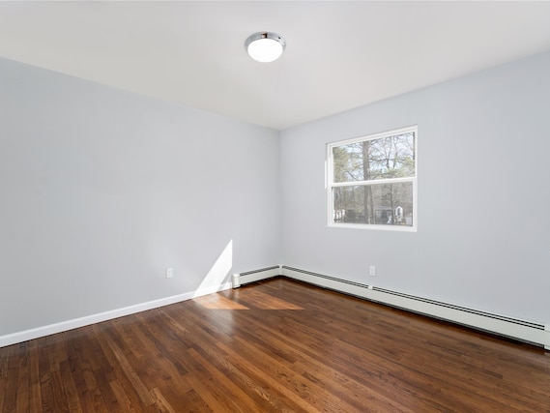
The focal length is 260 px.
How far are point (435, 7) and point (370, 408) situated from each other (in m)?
2.56

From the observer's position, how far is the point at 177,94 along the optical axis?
9.79 ft

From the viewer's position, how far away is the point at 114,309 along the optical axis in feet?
9.06

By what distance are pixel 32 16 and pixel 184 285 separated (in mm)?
2854

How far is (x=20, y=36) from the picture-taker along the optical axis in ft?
6.26

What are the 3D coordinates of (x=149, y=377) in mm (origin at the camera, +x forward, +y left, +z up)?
(1840, 904, -1226)

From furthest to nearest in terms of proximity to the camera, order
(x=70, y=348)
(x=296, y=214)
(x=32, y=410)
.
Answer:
(x=296, y=214) → (x=70, y=348) → (x=32, y=410)

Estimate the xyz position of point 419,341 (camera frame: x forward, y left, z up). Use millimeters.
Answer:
(2378, -1263, -1193)

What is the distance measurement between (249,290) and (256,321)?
39.6 inches

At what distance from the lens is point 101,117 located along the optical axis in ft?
8.84

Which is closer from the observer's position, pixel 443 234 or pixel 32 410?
pixel 32 410

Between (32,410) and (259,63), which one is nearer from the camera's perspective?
(32,410)

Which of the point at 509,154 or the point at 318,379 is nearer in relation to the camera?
the point at 318,379

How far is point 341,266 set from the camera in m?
3.73

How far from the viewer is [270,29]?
1936 millimetres

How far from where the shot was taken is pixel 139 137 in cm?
295

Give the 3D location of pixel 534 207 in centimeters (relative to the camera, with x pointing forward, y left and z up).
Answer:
(238, -223, -1)

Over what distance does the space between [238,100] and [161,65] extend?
1017 mm

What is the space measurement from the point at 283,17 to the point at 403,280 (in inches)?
115

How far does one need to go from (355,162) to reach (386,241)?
1133mm

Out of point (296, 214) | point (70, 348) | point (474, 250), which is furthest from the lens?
point (296, 214)

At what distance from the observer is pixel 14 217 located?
86.9 inches

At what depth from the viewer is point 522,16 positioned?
1889 mm
